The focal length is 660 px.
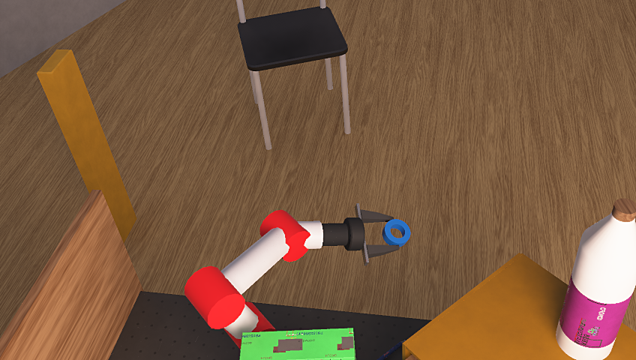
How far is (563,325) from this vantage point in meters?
1.063

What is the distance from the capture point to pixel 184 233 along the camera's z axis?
8.991ft

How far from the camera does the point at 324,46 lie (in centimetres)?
284.9

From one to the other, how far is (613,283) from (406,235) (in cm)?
49.6

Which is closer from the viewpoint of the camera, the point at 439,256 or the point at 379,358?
the point at 379,358

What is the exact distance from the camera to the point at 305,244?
1.311 metres

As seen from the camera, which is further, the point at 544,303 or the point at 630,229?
the point at 544,303

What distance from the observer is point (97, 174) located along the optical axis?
2.482 meters

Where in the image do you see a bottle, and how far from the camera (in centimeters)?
[600,285], 94.6 centimeters

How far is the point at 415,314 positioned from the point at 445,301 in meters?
0.122

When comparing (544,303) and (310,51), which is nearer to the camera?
(544,303)

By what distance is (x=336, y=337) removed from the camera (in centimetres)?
109.5

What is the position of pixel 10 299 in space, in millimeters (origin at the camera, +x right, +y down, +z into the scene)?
(-1186, 461, 2559)

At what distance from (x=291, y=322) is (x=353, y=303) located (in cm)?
96.3

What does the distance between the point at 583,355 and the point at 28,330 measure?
0.932m

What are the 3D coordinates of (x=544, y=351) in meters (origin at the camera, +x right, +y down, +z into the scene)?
(0.372, 0.281, 1.091)

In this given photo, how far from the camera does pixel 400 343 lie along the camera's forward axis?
139.8cm

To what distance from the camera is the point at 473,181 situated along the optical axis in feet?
9.263
